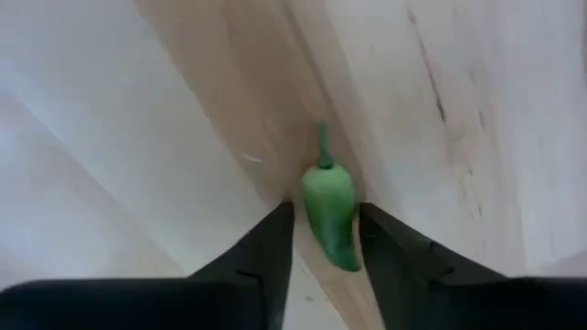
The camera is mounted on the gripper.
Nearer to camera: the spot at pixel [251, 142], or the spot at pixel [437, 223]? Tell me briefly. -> The spot at pixel [251, 142], I think.
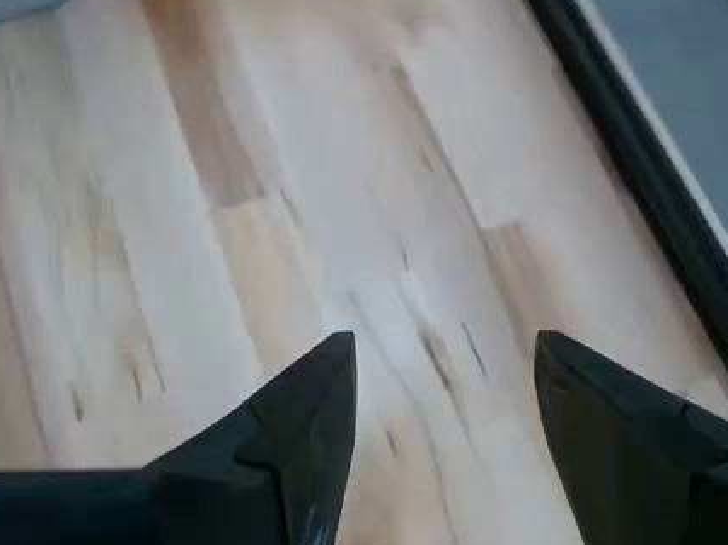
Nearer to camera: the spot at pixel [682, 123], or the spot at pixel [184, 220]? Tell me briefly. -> The spot at pixel [184, 220], I think.
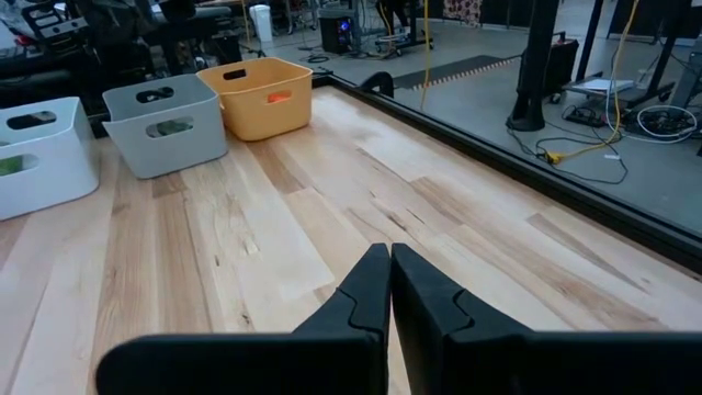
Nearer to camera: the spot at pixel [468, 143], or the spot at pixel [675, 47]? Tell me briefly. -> The spot at pixel [468, 143], I think.
